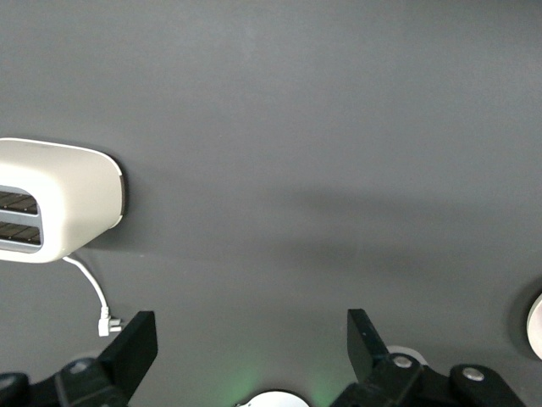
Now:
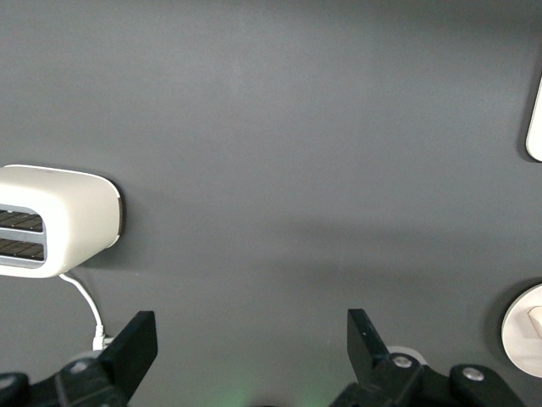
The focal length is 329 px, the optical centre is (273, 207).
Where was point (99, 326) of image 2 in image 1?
[104, 307]
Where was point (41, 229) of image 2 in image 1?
[35, 211]
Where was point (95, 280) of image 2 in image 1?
[98, 261]
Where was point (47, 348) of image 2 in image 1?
[53, 327]
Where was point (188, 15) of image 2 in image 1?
out of view
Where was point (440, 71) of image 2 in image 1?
[483, 35]
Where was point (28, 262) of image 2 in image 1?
[24, 246]
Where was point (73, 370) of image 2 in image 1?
on the gripper
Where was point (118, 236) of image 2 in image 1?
[121, 217]
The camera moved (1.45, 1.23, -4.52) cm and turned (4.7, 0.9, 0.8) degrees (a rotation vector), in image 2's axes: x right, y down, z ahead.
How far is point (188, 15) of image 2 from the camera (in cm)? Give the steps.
In image 1: out of view, so can't triangulate
Estimated depth ~ 51.9 cm
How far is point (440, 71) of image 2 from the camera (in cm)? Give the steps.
In image 1: (483, 35)
Lens distortion: small
Without the rotation = (483, 35) rotated by (-4.7, -0.9, -0.8) degrees = (466, 67)
Shift in x = 466 - 440 = 26 px
Pixels from centre = 466 - 273 = 193 px
Depth = (focal length * move right - pixels from centre * move ahead) / shift = (329 * 1.45 - 193 * (-4.52)) / 26 = (477.05 - (-872.36)) / 26 = 1349.41 / 26 = 51.9 cm
